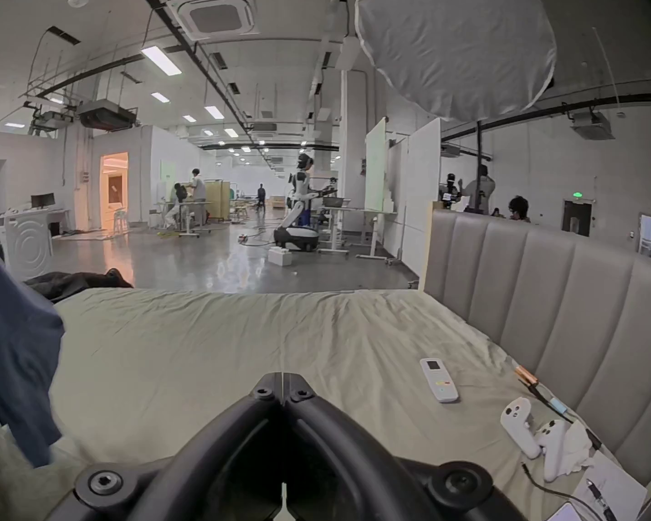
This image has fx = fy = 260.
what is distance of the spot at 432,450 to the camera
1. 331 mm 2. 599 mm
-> 1
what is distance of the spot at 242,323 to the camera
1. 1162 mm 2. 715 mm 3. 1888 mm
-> 2
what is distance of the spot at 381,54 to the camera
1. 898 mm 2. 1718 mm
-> 1
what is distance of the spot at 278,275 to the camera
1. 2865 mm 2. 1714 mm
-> 1
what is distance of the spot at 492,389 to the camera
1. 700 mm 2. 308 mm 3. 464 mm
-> 3
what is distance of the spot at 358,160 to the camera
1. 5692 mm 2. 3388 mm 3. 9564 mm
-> 1
